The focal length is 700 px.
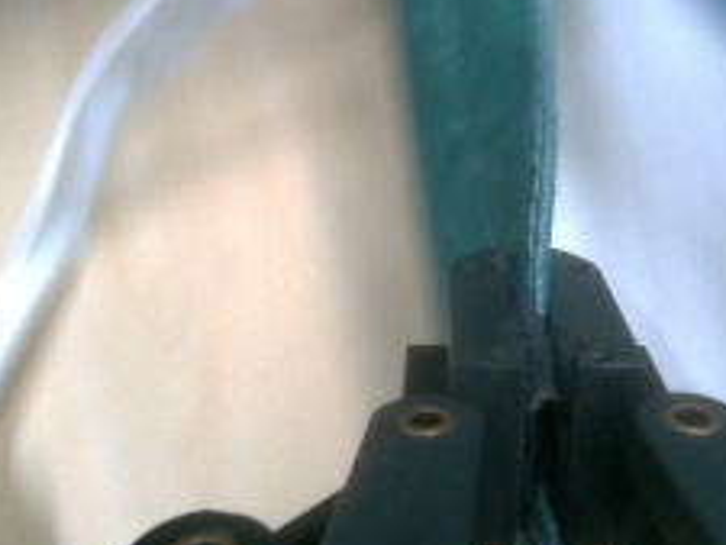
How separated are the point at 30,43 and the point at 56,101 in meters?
0.032

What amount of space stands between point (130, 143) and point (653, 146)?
6.71 inches

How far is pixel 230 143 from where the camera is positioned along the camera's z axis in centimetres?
23.5

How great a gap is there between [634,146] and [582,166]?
0.019m

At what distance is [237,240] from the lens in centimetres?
21.7

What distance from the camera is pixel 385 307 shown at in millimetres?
201

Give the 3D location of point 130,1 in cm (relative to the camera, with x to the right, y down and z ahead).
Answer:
(-8.5, -10.1, 27.0)

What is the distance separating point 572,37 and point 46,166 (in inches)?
7.11

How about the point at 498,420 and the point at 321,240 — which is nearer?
the point at 498,420

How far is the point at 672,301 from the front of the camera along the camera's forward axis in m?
0.190

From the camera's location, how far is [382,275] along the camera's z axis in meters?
0.206

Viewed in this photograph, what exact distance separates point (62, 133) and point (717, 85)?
0.717 ft

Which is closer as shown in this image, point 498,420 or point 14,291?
point 498,420

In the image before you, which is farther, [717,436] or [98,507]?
[98,507]

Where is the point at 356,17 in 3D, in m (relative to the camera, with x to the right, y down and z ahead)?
(-0.002, -0.093, 0.256)

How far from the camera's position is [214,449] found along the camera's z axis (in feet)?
0.618

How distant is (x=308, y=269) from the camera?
0.210 m

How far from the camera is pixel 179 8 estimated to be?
0.264m

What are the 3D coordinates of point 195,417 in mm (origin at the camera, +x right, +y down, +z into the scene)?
(-44, 38, 193)

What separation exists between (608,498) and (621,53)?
196 mm

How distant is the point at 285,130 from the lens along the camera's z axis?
0.770 feet
